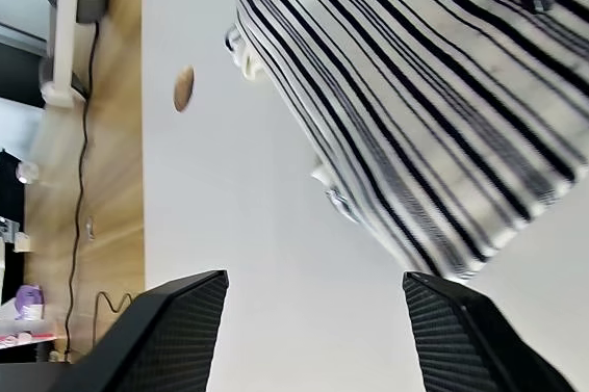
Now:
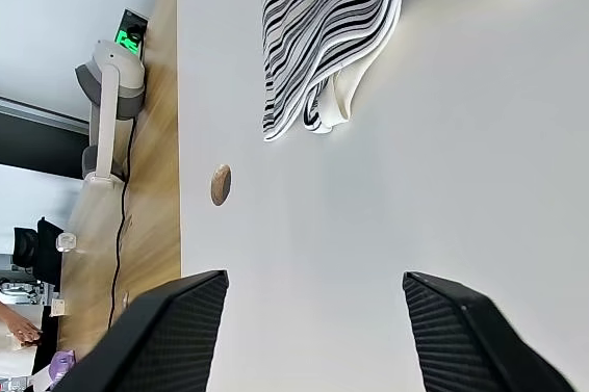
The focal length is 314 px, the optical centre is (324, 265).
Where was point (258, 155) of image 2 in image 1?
[223, 52]
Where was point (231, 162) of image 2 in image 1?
[194, 64]
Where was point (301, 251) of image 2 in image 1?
[263, 153]
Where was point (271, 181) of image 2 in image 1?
[235, 80]
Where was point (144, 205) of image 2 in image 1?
[106, 124]
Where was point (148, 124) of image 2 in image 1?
[111, 31]
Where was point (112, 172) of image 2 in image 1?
[73, 86]
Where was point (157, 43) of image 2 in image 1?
out of view
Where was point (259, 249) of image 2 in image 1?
[222, 156]
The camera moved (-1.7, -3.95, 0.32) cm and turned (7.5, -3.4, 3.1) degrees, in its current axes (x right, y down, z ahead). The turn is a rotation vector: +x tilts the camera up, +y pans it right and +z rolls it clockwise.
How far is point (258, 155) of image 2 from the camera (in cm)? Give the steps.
In image 1: (223, 52)
Lens distortion: small
With the camera's turn undone = (223, 52) rotated by (-7.5, 3.4, -3.1) degrees = (240, 115)
Shift in y = 115 - 155 = -40 px
Pixels from centre = 115 - 265 = -150 px
Depth = (focal length * move down - pixels from centre * move ahead) / shift = (314 * (-3.95) - (-150) * 0.32) / (-40) = (-1240.3 - (-48)) / (-40) = -1192.3 / (-40) = 29.8 cm
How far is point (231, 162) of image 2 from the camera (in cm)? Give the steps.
In image 1: (194, 64)
Lens distortion: small
With the camera's turn undone = (194, 64) rotated by (-7.5, 3.4, -3.1) degrees = (215, 127)
Shift in y = 127 - 162 = -35 px
Pixels from centre = 127 - 265 = -138 px
Depth = (focal length * move down - pixels from centre * move ahead) / shift = (314 * (-3.95) - (-138) * 0.32) / (-35) = (-1240.3 - (-44.16)) / (-35) = -1196.14 / (-35) = 34.2 cm
